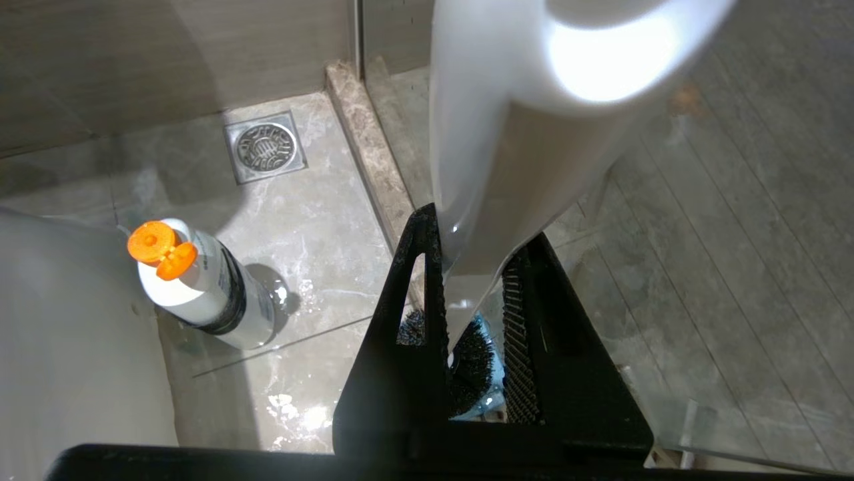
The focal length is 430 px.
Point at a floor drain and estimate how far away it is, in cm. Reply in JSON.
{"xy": [262, 137], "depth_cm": 63.5}
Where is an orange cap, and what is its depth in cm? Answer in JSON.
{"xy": [152, 248], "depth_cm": 29.8}
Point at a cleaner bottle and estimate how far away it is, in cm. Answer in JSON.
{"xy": [200, 284], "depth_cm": 32.9}
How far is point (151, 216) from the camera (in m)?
0.568
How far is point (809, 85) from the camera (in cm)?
82.1
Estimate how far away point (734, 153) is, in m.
0.741
